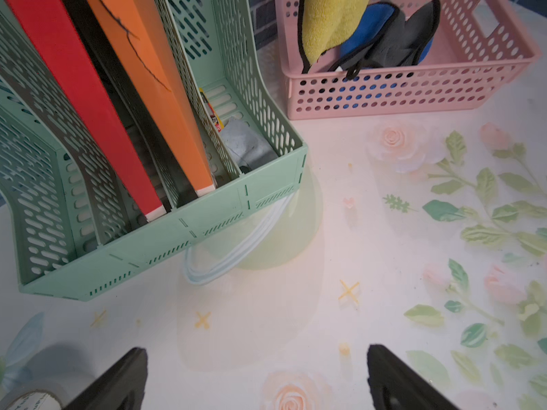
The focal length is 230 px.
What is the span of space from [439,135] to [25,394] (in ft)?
1.993

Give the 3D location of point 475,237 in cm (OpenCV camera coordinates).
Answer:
(26.4, 4.1, 31.8)

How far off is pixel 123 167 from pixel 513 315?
0.440m

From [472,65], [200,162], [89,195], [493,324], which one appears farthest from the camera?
[472,65]

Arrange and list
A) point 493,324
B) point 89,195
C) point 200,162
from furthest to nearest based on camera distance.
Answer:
point 493,324 > point 89,195 > point 200,162

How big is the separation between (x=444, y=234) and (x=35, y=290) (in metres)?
0.477

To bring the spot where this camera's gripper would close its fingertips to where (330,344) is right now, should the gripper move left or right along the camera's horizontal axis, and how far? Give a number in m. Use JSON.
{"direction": "right", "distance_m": 0.072}

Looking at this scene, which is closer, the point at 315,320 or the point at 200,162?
the point at 200,162

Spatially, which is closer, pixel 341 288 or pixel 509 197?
pixel 341 288

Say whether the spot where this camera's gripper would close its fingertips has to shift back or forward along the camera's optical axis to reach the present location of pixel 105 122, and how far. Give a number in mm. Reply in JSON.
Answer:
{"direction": "forward", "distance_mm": 54}

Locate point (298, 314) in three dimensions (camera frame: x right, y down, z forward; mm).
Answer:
(29, 124, 276)

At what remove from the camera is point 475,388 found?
25.3 cm

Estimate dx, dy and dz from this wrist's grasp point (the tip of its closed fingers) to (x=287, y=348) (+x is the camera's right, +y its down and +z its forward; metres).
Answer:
(0.022, 0.101, 0.168)

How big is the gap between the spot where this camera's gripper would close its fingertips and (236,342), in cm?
19.9

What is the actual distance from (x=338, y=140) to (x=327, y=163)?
0.045m

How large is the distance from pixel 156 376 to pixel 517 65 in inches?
22.68

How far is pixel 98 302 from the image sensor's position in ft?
0.902

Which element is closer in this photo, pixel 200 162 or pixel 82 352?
pixel 200 162

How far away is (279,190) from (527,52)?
36.9 cm

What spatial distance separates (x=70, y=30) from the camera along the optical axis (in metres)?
0.112

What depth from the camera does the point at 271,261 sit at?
11.78 inches

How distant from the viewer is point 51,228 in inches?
10.29

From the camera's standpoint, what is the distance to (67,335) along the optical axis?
0.259m

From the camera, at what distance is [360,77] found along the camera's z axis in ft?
1.054

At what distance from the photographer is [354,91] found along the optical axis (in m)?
0.336

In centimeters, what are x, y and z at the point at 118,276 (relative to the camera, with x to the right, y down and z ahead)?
(-19.2, 8.3, 26.8)

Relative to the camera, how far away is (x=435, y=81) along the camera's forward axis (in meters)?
0.332
